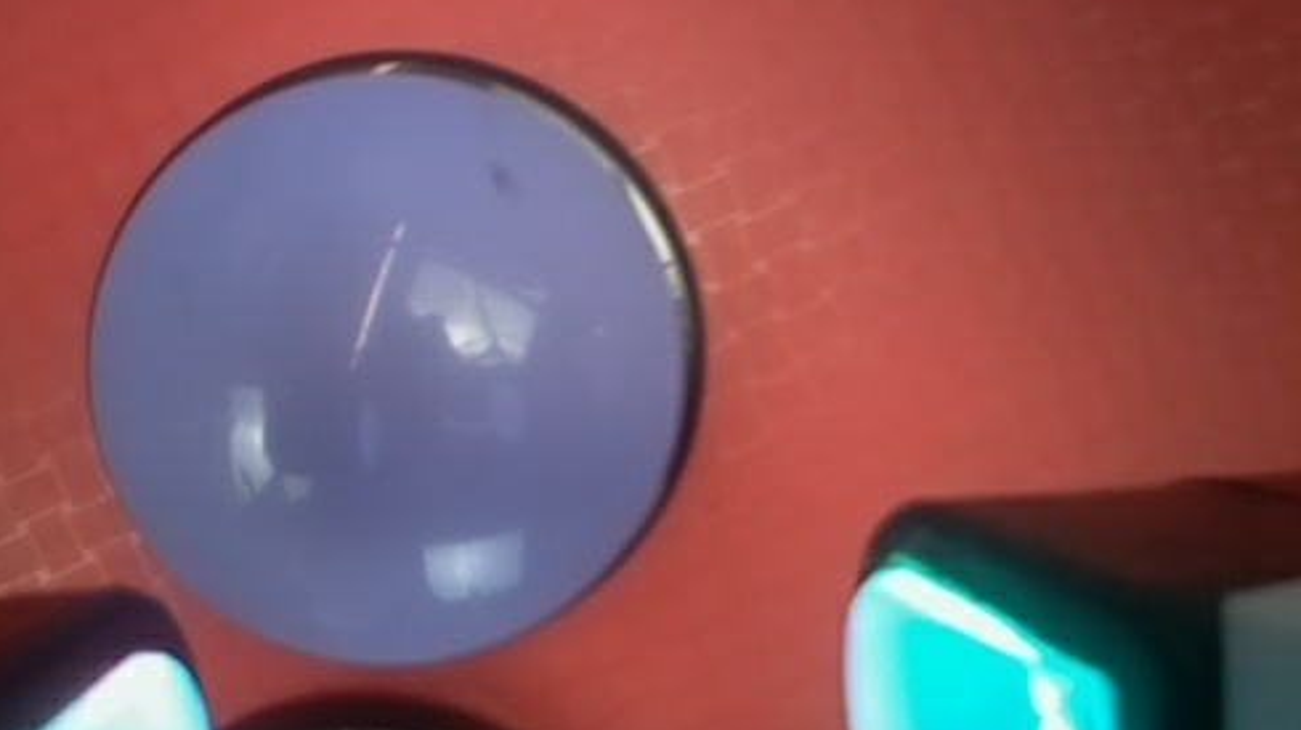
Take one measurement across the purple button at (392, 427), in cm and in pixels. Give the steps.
Physical size: about 7.0 cm
Edges: (392, 62), (392, 664)
Size in the image = 664 - 62 = 602 px
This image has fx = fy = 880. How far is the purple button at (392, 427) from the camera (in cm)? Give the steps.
Distance from the camera = focal length * physical size / size in the image = 880 * 7.0 / 602 = 10.2 cm
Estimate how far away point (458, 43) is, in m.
0.132
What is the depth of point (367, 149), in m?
0.097
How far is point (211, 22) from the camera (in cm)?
12.9
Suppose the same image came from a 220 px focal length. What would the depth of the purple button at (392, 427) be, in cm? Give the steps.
Distance from the camera = focal length * physical size / size in the image = 220 * 7.0 / 602 = 2.6 cm
